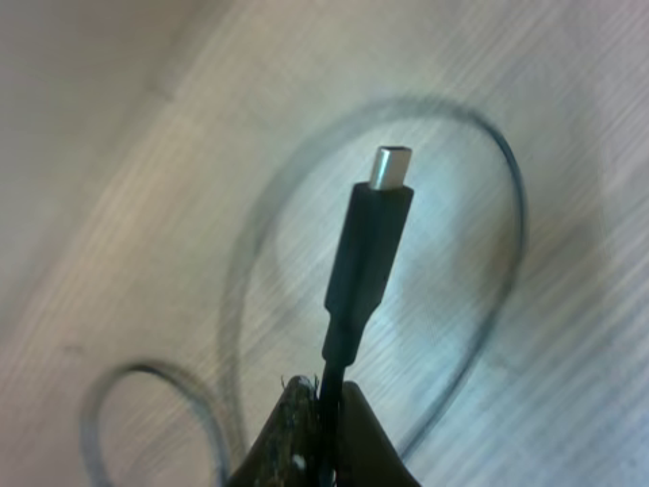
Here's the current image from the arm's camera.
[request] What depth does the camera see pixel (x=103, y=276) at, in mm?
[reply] Around 333 mm
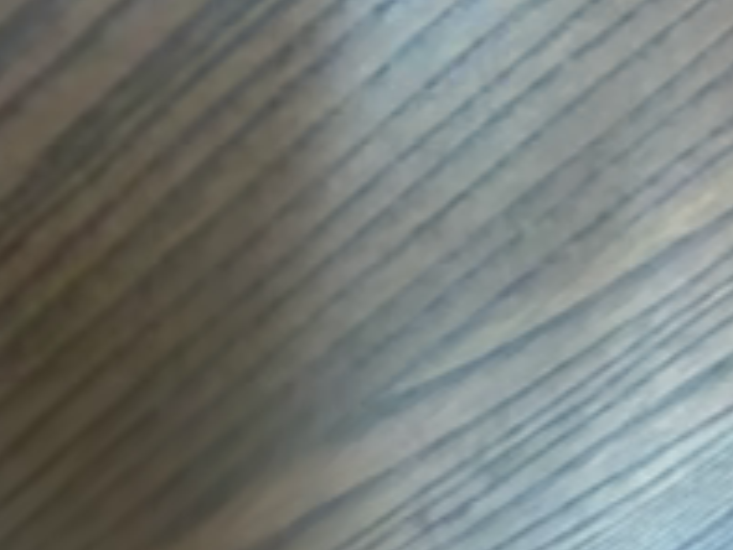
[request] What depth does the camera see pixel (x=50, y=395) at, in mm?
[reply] Around 262 mm
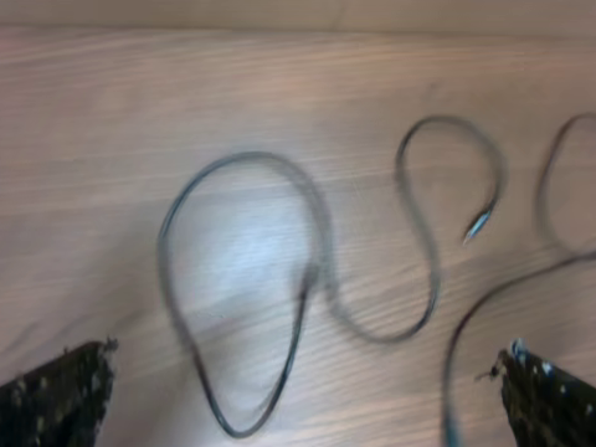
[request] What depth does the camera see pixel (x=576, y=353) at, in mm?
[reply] Around 436 mm
